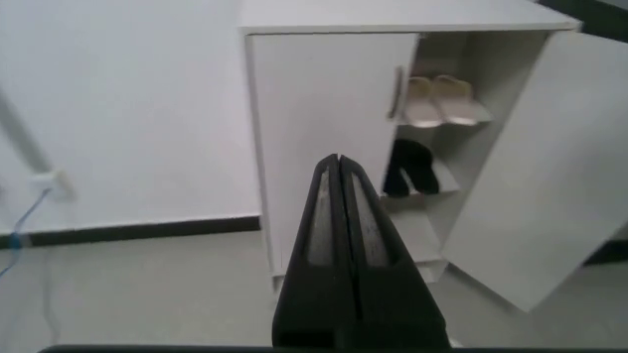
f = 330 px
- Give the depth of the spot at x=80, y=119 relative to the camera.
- 79.4 cm
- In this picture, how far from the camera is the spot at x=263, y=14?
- 45.2 cm
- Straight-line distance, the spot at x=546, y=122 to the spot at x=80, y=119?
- 101.0 cm
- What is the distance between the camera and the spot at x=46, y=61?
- 69.4 cm
